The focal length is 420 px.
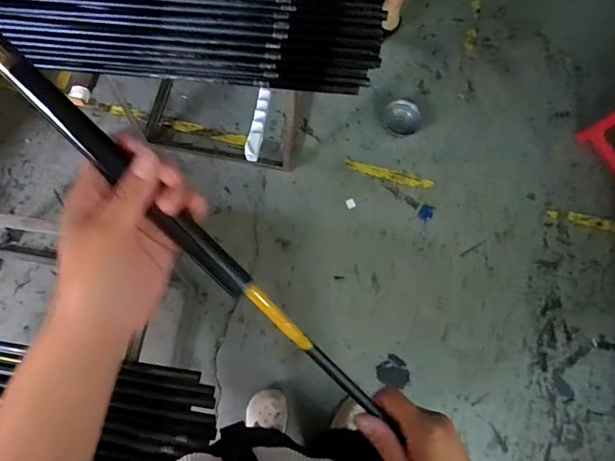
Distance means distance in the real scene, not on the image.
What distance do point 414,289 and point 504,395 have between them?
0.380m

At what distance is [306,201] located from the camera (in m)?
1.393

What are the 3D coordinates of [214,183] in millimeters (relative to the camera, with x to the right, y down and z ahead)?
(-315, -158, 1402)

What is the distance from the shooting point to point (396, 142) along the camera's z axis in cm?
146.1

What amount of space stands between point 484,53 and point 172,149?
121.7 cm

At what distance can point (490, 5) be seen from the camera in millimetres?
1642

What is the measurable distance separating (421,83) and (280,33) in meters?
0.820

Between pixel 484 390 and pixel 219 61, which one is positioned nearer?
pixel 219 61

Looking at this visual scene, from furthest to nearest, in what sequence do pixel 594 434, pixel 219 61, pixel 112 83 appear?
pixel 112 83 > pixel 594 434 > pixel 219 61

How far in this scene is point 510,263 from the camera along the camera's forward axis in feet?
4.437

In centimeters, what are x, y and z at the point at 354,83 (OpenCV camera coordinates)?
(9.7, -30.7, 88.8)

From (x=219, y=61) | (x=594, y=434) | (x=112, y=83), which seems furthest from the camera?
(x=112, y=83)

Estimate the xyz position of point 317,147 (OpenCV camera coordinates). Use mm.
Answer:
(31, -285, 1454)

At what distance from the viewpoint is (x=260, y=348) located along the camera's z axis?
1237 millimetres

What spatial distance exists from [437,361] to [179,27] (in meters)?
1.113

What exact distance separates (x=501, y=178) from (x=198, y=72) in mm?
1078

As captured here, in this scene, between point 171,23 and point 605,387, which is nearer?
point 171,23

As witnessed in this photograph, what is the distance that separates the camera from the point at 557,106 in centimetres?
153.4

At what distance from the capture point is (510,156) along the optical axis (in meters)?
1.493

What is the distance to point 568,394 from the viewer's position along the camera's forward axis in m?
1.251

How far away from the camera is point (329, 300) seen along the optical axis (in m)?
1.337

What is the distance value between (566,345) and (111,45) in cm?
146.0

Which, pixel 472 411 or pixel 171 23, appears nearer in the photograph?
pixel 171 23
